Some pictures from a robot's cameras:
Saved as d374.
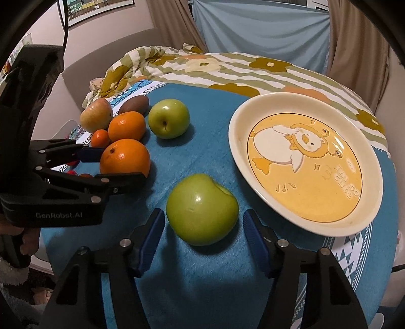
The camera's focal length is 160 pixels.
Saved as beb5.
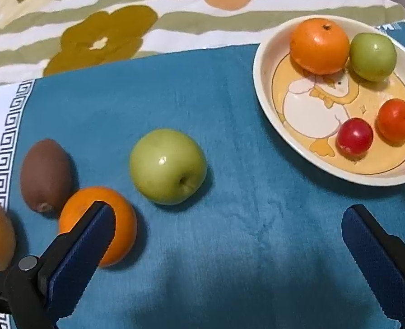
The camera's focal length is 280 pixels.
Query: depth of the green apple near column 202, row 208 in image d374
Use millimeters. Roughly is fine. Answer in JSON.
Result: {"answer_mm": 95}
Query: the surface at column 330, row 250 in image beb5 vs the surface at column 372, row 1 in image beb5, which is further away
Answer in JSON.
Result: {"answer": "surface at column 372, row 1 in image beb5"}
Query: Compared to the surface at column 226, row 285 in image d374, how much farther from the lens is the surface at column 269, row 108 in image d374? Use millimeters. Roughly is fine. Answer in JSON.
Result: {"answer_mm": 89}
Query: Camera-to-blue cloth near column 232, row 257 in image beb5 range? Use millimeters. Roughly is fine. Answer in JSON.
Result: {"answer_mm": 198}
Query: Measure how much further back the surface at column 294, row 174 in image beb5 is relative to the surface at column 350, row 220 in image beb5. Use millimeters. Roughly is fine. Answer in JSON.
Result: {"answer_mm": 119}
